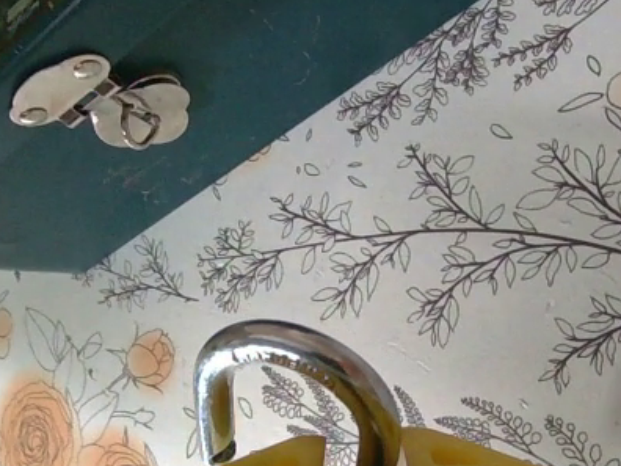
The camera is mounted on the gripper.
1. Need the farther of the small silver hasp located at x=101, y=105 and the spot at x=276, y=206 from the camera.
The spot at x=276, y=206
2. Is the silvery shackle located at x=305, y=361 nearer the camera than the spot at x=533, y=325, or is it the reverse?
The silvery shackle located at x=305, y=361
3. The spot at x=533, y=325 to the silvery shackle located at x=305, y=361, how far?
6.9 cm
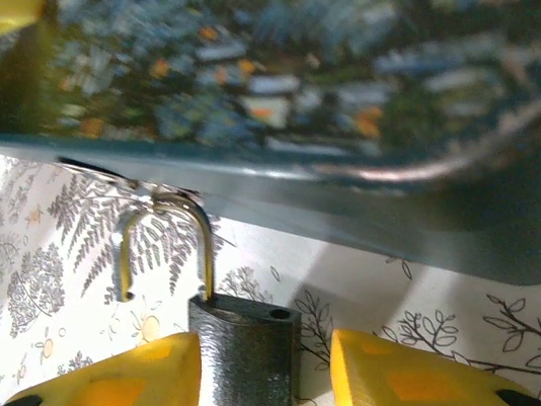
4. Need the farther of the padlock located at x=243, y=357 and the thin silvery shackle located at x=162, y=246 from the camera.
The thin silvery shackle
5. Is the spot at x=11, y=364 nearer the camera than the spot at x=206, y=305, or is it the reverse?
The spot at x=206, y=305
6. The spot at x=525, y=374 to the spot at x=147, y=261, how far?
13.7 cm
